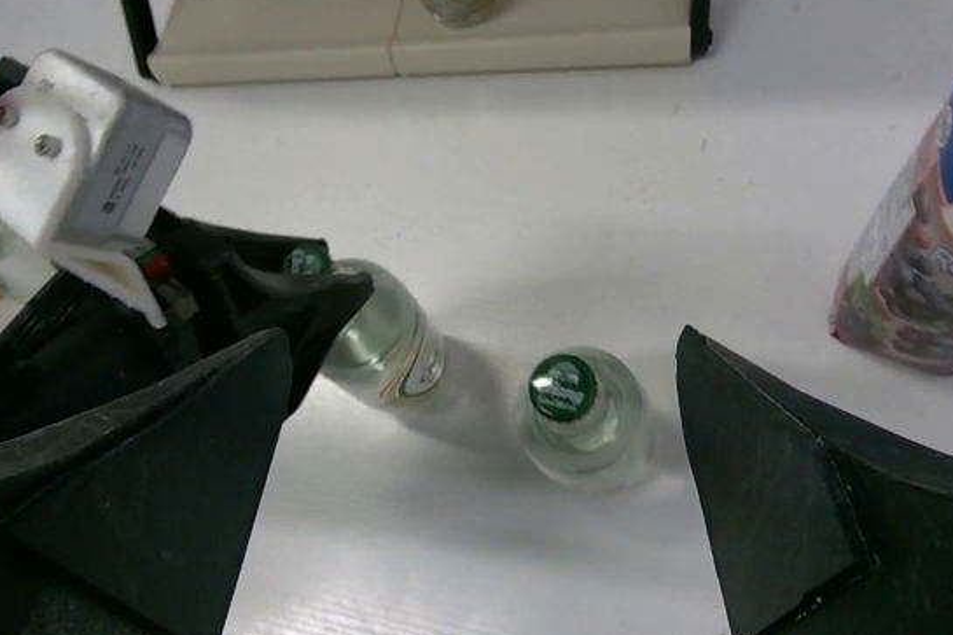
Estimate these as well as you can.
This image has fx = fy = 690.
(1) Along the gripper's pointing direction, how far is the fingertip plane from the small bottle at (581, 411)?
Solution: 4.4 centimetres
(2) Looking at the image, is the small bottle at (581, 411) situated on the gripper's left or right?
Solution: Right
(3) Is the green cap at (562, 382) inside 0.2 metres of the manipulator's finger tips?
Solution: Yes
